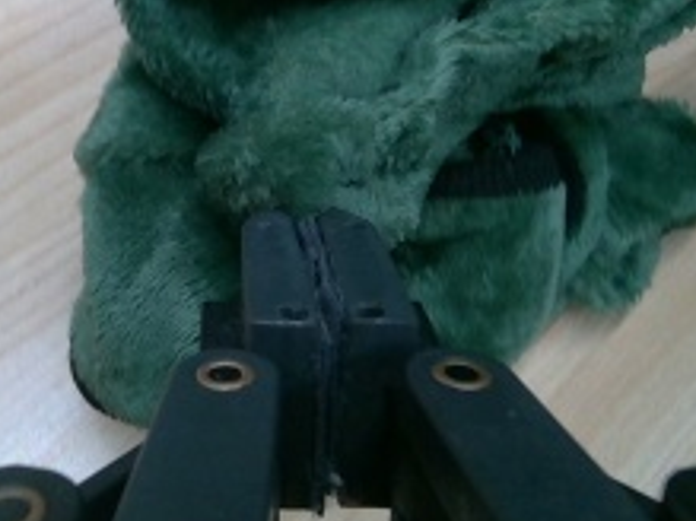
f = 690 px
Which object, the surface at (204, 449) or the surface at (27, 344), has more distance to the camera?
surface at (27, 344)
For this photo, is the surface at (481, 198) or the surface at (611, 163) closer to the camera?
surface at (481, 198)
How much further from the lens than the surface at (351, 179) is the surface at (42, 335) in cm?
4.6
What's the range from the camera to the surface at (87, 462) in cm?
14.9
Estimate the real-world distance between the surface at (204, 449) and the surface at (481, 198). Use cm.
10.3
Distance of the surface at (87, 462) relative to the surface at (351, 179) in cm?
9.1
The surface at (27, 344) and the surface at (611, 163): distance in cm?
14.9
